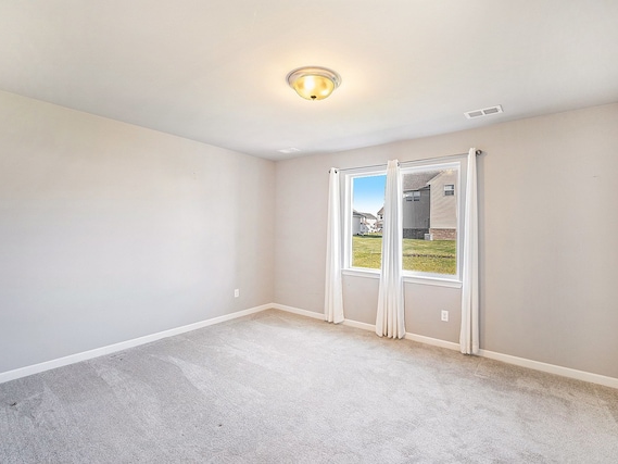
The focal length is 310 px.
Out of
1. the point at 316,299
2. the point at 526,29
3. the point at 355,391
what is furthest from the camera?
the point at 316,299

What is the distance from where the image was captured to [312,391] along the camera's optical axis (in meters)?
2.66

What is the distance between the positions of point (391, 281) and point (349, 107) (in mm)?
2223

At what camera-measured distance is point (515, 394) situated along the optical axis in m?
2.57

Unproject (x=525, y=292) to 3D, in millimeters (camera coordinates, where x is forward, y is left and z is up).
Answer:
(3146, -2234, -628)

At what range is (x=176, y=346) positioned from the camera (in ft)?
11.9

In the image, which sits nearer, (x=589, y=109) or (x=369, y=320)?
(x=589, y=109)

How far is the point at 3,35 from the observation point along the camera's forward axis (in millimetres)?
1943

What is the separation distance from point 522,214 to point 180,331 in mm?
4274

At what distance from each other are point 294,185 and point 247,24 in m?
3.41

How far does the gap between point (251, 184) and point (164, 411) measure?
344 centimetres

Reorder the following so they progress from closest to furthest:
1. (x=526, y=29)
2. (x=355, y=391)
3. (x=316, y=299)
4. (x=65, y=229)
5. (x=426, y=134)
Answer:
1. (x=526, y=29)
2. (x=355, y=391)
3. (x=65, y=229)
4. (x=426, y=134)
5. (x=316, y=299)

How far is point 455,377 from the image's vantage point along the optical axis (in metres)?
2.90

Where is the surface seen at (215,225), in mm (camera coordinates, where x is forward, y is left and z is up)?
(4556, 1363, 96)

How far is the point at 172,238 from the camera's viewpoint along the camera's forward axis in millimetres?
4033

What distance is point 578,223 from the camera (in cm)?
287

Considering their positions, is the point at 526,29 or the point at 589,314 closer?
the point at 526,29

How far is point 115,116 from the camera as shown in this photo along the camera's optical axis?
11.0 ft

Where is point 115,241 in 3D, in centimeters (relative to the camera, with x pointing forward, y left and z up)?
(350, 216, -11)

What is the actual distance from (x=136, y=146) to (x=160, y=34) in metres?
2.10

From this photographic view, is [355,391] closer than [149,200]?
Yes

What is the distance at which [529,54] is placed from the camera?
6.61 ft

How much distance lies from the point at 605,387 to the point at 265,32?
3955 millimetres
